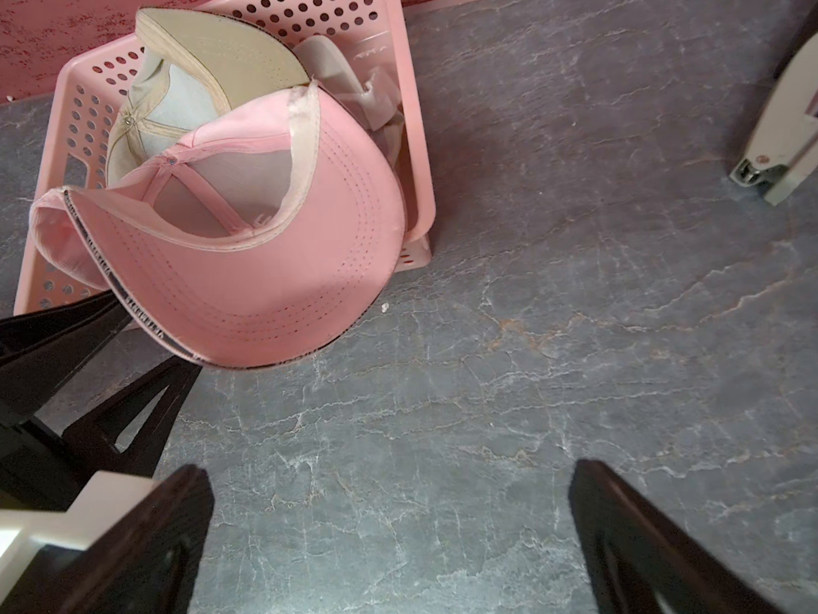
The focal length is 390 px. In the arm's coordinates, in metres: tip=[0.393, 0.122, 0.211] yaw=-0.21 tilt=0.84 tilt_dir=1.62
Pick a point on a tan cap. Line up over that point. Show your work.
Tan cap: at (223, 58)
Going straight down, the gripper lands at: (465, 439)
Offset right in the image ~ -0.169 m
Offset up in the image ~ 0.271 m
Image right, in the arm's axes = (cos(yaw), sin(yaw)) = (cos(-0.21), sin(-0.21)) = (0.978, -0.208)
Image up, in the arm's axes = (-sin(yaw), cos(yaw)) = (0.208, 0.978)
Move = offset right * image right + offset up * image up = -0.169 * (0.978, -0.208) + 0.271 * (0.208, 0.978) = (-0.109, 0.300) m
New position = tip + move = (0.393, 0.122) + (-0.109, 0.300) = (0.284, 0.422) m
Length of the move = sqrt((-0.109)**2 + 0.300**2) = 0.319 m
Already lined up (within 0.02 m)? 0.319 >= 0.02, so no
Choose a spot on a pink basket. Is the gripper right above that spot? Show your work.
Pink basket: at (413, 106)
Going straight down, the gripper lands at: (465, 439)
Offset right in the image ~ -0.014 m
Offset up in the image ~ 0.199 m
Image right, in the arm's axes = (cos(yaw), sin(yaw)) = (cos(-0.21), sin(-0.21)) = (0.978, -0.208)
Image up, in the arm's axes = (-sin(yaw), cos(yaw)) = (0.208, 0.978)
Move = offset right * image right + offset up * image up = -0.014 * (0.978, -0.208) + 0.199 * (0.208, 0.978) = (0.028, 0.198) m
New position = tip + move = (0.393, 0.122) + (0.028, 0.198) = (0.421, 0.320) m
Length of the move = sqrt(0.028**2 + 0.198**2) = 0.200 m
Lined up (within 0.02 m)? 0.200 >= 0.02, so no
